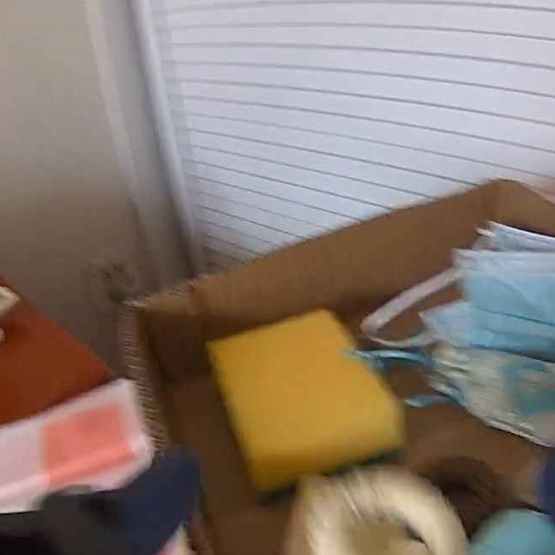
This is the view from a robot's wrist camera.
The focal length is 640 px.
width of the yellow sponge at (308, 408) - 2.7 inches
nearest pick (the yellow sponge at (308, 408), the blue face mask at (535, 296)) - the yellow sponge
